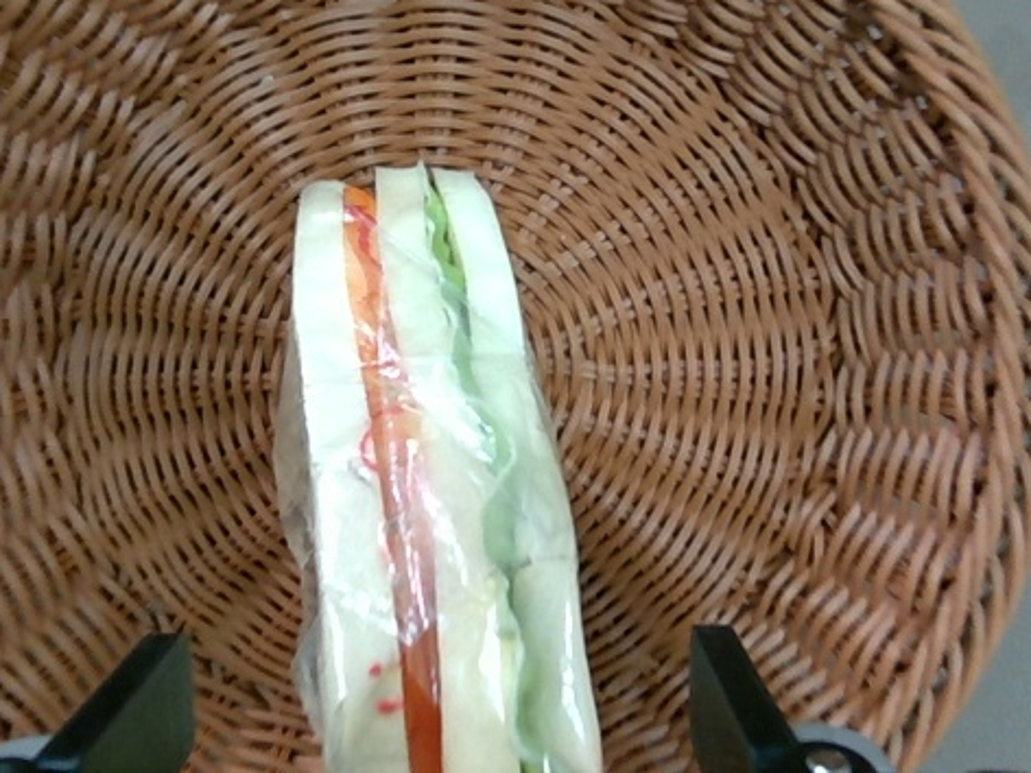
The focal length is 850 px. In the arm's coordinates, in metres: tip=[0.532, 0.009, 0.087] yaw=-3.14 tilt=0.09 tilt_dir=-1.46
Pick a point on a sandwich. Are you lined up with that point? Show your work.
Sandwich: pixel (427, 516)
Spot straight below the gripper: (435, 602)
Error right in the image ~ 0.000 m
Error up in the image ~ 0.019 m
Image right, in the arm's axes = (cos(yaw), sin(yaw)) = (cos(-3.14), sin(-3.14)) = (-1.000, -0.002)
Image up, in the arm's axes = (-sin(yaw), cos(yaw)) = (0.002, -1.000)
Move = error right * image right + error up * image up = 0.000 * (-1.000, -0.002) + 0.019 * (0.002, -1.000) = (0.000, -0.019) m
New position = tip + move = (0.532, 0.009) + (0.000, -0.019) = (0.532, -0.010) m
Length of the move = sqrt(0.000**2 + (-0.019)**2) = 0.019 m
Lined up (within 0.02 m)? 0.019 < 0.02, so yes
